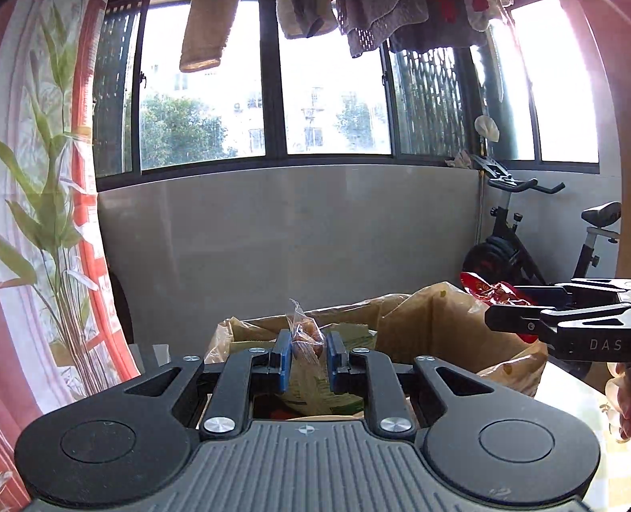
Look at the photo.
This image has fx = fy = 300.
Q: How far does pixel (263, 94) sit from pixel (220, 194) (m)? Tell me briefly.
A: approx 0.61 m
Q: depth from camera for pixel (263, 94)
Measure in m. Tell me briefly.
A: Somewhere near 1.42 m.
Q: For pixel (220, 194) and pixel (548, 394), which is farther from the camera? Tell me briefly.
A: pixel (220, 194)
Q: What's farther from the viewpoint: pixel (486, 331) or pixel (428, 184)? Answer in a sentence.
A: It's pixel (428, 184).
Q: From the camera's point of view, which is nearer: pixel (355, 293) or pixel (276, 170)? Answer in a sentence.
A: Pixel (276, 170) is the nearer one.
